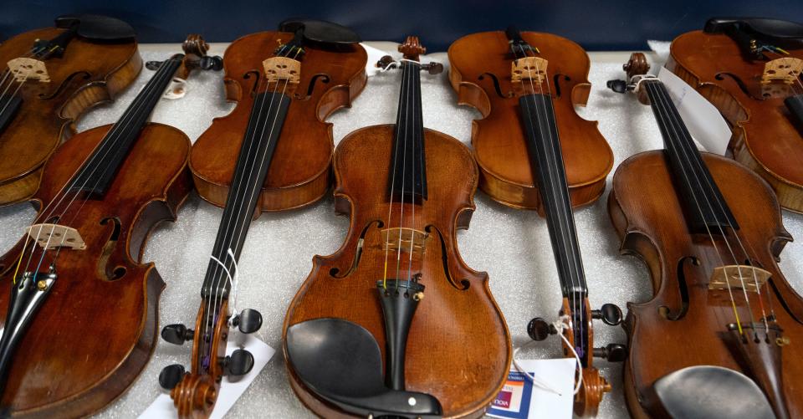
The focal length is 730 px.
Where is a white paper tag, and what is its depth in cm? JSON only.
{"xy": [698, 114], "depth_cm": 84.2}
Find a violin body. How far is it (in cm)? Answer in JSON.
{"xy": [507, 123], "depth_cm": 81.1}
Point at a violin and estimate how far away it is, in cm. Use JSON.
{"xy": [542, 167], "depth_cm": 74.1}
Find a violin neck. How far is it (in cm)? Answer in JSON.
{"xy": [245, 186], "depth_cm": 71.4}
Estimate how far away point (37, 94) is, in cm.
84.6
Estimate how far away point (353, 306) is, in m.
0.623
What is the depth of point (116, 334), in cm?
61.7
